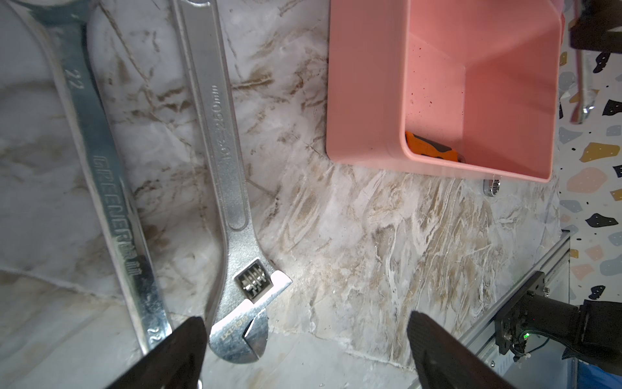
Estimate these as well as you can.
Find the distance between pixel (458,273) and the camera. Answer in meters.
0.304 meters from the camera.
what depth is pixel (405,291) at
Answer in meters.
That's 0.250 meters.
Pixel (50,81) is how far from the camera? Answer in meters.
Maybe 0.108 meters.
More than 0.3 meters between the camera and pixel (256,288)? Return a boolean.
False
How far apart, point to point, are pixel (50,81) and pixel (232,207)? Answer in meters.
About 0.105 meters apart.
Tell me the distance between the camera and pixel (232,207). Answer in meters.
Around 0.144 meters.
